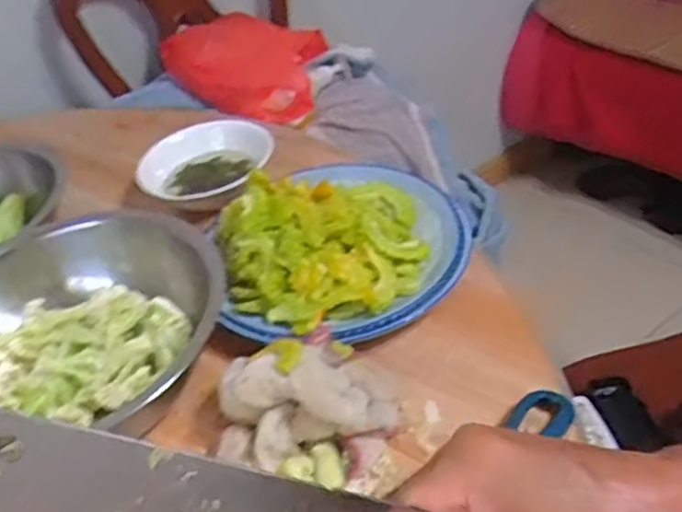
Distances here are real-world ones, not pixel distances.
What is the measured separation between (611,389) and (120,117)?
0.74 metres

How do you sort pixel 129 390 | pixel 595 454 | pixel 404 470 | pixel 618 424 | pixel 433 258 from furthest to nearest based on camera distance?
pixel 618 424, pixel 433 258, pixel 129 390, pixel 404 470, pixel 595 454

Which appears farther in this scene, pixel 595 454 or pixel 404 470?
pixel 404 470

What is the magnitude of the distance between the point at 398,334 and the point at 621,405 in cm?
41.3

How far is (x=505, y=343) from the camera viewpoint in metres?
0.59

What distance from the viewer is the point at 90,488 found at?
24.0 centimetres

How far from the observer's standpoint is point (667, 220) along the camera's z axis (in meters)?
1.67

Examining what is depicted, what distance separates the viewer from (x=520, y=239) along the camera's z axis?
6.129 ft

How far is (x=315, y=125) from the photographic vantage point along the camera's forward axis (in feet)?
3.76

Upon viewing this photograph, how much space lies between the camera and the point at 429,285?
0.61 m

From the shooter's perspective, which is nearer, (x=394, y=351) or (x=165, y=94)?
(x=394, y=351)

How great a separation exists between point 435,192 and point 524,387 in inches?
8.97

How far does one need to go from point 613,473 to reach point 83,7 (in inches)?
44.27

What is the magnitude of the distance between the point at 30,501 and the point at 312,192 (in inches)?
18.86

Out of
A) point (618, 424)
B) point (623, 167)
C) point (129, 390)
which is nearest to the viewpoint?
point (129, 390)

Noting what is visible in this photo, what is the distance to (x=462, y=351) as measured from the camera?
583 mm

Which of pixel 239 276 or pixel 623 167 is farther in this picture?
pixel 623 167

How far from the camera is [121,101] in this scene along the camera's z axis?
3.838 feet

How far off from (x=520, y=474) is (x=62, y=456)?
0.16m

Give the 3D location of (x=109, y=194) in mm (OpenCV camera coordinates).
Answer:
(-281, -74, 882)

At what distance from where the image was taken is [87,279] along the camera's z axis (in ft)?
2.10

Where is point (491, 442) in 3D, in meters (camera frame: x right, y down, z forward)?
(0.056, 0.069, 0.271)

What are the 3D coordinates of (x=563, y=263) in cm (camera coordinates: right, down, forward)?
(56.3, 2.0, 184.4)
